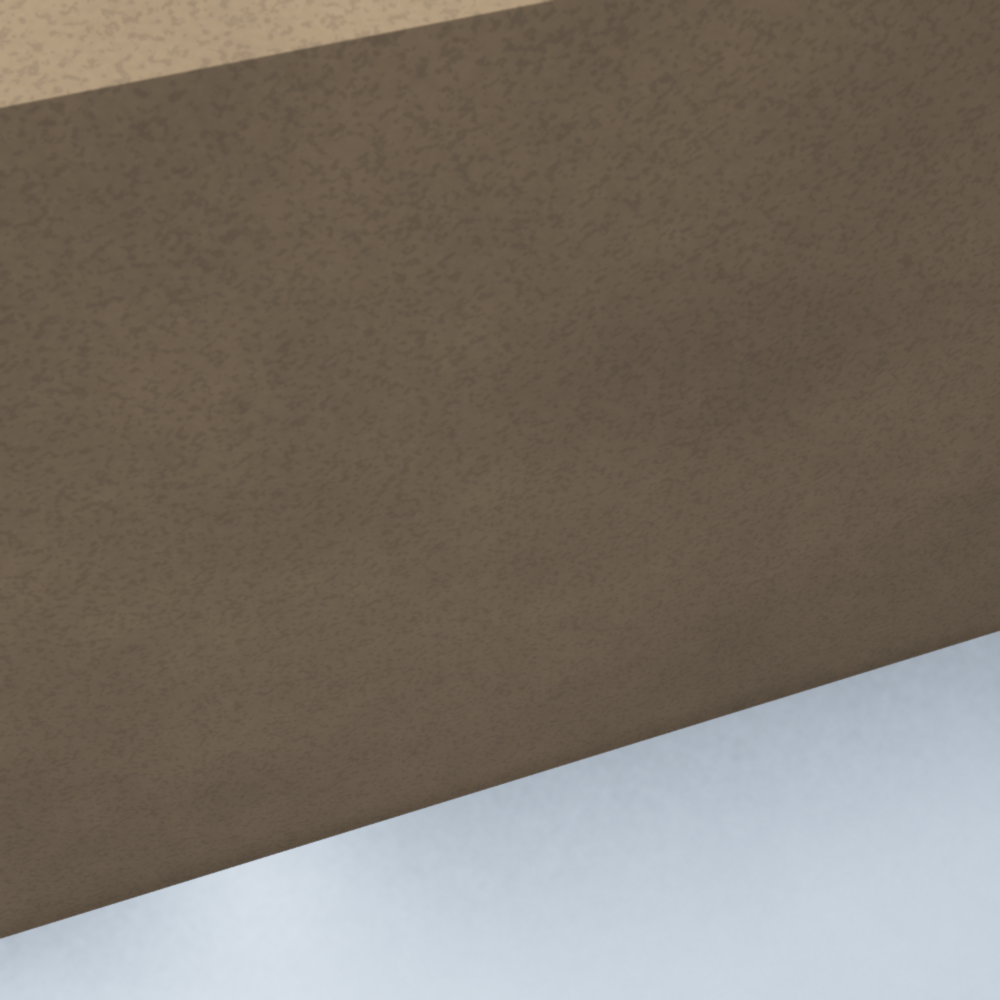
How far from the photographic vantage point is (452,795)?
253mm

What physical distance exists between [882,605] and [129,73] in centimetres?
17.4

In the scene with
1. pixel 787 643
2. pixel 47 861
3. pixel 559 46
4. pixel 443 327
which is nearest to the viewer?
pixel 559 46

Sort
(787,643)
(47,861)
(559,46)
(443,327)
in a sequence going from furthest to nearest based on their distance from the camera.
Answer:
1. (787,643)
2. (47,861)
3. (443,327)
4. (559,46)

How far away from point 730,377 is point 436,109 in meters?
0.062

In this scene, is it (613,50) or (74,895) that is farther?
(74,895)

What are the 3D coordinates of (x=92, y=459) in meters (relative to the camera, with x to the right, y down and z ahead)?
(-0.040, -0.004, 0.141)

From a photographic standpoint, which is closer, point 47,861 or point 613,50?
point 613,50

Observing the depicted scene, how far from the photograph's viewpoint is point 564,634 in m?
0.212

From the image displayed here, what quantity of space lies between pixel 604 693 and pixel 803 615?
35 millimetres

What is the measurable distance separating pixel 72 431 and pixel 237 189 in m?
0.033

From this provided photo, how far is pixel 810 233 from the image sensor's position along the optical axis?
0.149 meters

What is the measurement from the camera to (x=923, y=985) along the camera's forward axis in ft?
0.791

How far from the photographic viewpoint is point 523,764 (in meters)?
0.252

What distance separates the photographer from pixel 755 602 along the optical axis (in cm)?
22.6

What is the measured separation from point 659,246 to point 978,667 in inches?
6.32

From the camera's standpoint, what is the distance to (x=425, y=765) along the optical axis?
0.237 m

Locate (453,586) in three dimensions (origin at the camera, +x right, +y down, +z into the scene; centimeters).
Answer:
(-0.6, 1.1, 18.8)

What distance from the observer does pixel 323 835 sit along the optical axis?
0.249 m

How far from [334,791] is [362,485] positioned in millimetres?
88

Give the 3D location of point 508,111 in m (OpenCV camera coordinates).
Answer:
(0.001, -0.032, 0.121)

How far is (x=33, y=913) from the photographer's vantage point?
23.5 centimetres
